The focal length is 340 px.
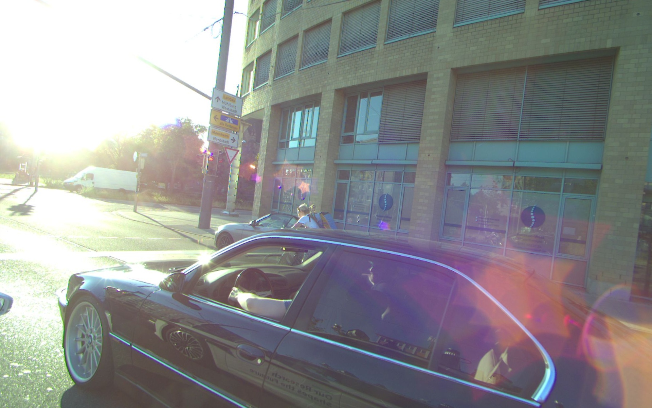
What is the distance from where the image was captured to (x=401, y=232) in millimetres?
13722

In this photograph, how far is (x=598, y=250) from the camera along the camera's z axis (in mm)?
9458

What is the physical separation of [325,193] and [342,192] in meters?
0.82

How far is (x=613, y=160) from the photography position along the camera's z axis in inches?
370

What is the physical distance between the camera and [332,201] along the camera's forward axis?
16.3 metres

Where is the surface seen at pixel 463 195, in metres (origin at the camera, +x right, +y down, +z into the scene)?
(5.00, -0.63, 12.31)

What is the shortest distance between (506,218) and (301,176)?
12.4 m

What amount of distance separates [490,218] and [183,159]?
49456mm

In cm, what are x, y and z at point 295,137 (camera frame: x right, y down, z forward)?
(-197, -457, 2099)

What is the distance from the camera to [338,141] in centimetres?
1615

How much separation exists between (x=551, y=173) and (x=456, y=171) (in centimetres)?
294

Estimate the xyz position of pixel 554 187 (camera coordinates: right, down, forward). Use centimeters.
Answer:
(890, -96, 1317)

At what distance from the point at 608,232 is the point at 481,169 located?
4.03 m

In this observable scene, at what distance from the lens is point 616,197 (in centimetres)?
930

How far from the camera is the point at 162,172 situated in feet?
216

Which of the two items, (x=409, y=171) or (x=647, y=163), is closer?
(x=647, y=163)

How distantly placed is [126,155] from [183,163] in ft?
71.9

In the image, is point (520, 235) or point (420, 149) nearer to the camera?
point (520, 235)

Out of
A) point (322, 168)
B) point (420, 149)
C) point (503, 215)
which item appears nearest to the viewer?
point (503, 215)

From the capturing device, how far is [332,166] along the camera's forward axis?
52.7ft

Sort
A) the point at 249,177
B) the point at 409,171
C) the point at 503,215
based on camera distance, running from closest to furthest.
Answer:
1. the point at 503,215
2. the point at 409,171
3. the point at 249,177

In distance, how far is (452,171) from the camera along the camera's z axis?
12.6 m

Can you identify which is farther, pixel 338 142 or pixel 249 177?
pixel 249 177
